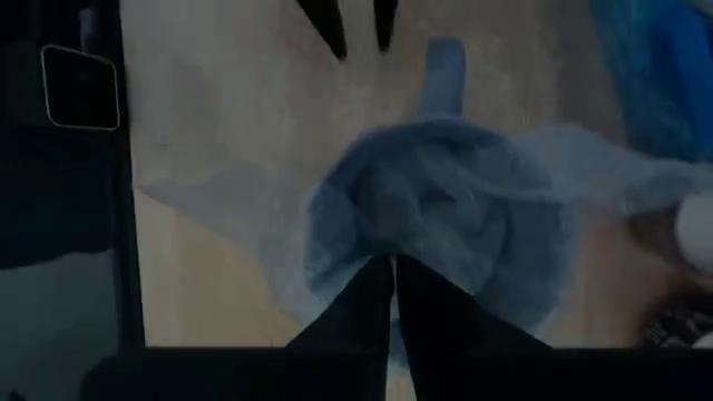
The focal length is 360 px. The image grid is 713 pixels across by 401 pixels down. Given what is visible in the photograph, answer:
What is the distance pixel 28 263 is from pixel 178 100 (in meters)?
0.17

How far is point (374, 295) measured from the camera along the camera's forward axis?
0.07 meters

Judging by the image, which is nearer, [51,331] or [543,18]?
[543,18]

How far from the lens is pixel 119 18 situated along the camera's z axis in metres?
0.23

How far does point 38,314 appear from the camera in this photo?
0.27 meters

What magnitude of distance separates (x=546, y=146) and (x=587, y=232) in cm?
5.5

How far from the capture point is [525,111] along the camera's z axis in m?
0.20

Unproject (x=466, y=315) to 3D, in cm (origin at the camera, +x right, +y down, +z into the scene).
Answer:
(1.9, 2.0, 6.4)

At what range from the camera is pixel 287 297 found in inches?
9.19

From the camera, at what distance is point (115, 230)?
248mm

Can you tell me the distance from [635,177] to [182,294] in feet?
0.93

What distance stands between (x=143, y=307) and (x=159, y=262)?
3.7 cm

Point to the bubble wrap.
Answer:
[384, 241]

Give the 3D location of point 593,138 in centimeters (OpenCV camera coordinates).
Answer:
(12.9, -3.5, 19.6)

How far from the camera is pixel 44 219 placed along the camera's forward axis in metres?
0.26

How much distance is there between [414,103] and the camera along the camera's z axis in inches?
8.16
